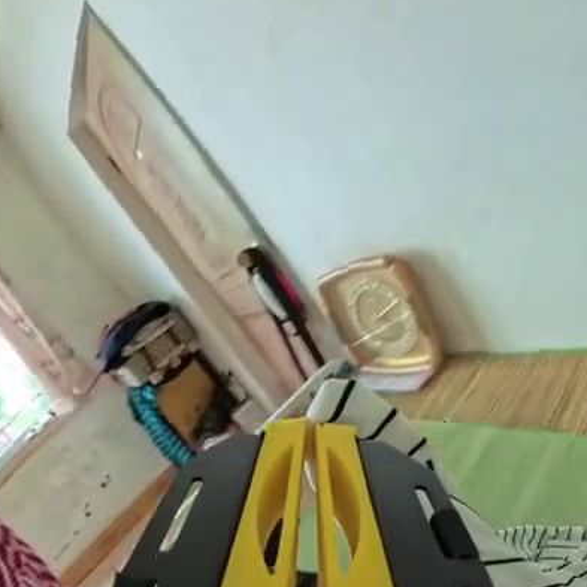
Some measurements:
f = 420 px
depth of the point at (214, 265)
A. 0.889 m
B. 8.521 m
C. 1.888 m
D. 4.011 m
C
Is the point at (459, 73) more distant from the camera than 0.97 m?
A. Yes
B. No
B
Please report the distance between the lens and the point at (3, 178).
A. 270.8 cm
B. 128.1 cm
A
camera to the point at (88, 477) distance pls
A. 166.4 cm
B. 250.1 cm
B
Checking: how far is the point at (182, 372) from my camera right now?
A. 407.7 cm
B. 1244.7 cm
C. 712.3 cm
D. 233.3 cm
D
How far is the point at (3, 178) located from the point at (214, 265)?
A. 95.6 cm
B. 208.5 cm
B
